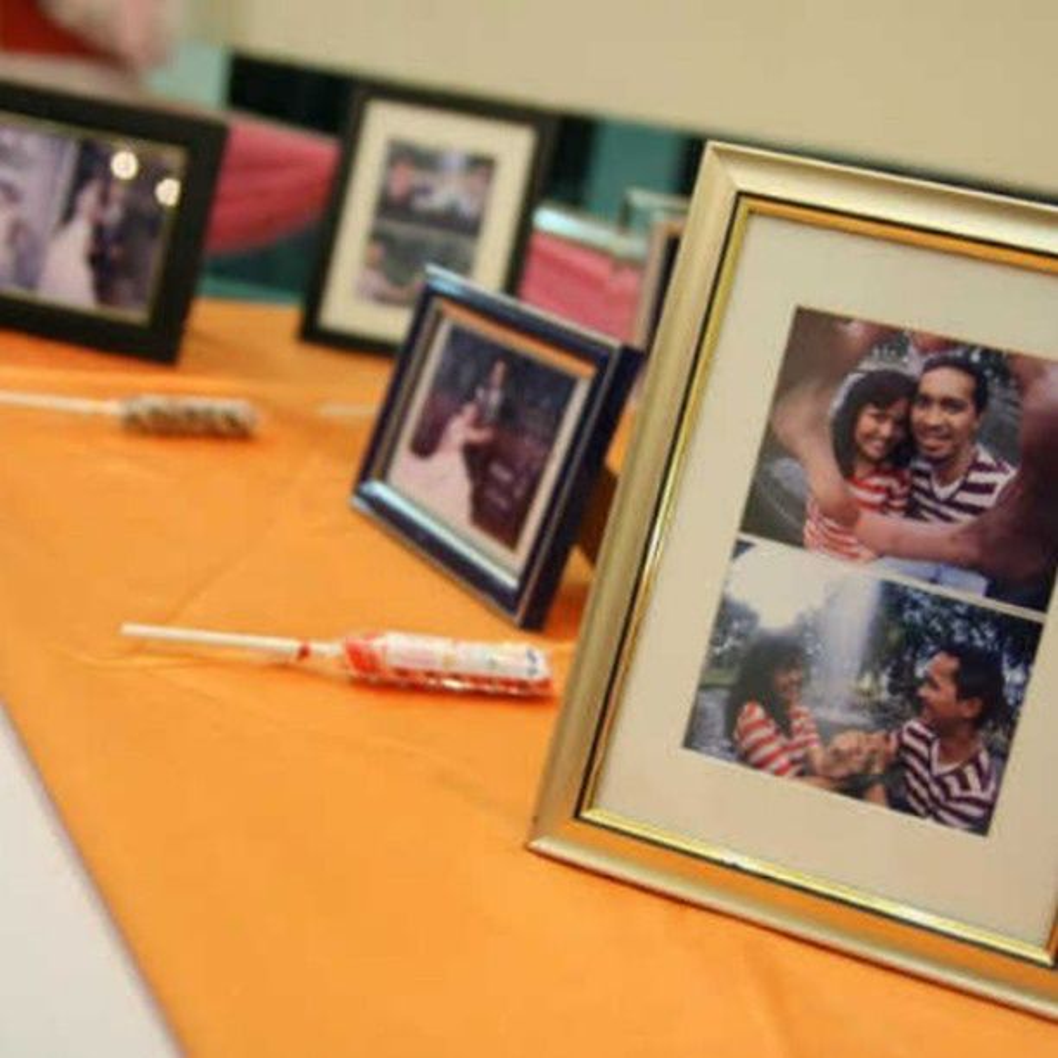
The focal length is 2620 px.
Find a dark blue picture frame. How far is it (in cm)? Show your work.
Pixel: (573, 457)
Edge pixels: (493, 605), (510, 298)
Apparent span = sqrt((510 - 493)**2 + (605 - 298)**2) = 307 px
Physical span ~ 12.1 cm
Distance = focal length * physical span / apparent span = 2620 * 12.1 / 307 = 103.3 cm
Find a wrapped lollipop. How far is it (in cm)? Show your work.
Pixel: (388, 659)
Edge pixels: (121, 631), (550, 676)
Apparent span = sqrt((550 - 121)**2 + (676 - 631)**2) = 431 px
Physical span ~ 15.2 cm
Distance = focal length * physical span / apparent span = 2620 * 15.2 / 431 = 92.4 cm
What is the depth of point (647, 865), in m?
0.813
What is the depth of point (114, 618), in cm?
93.5
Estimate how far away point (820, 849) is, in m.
0.807
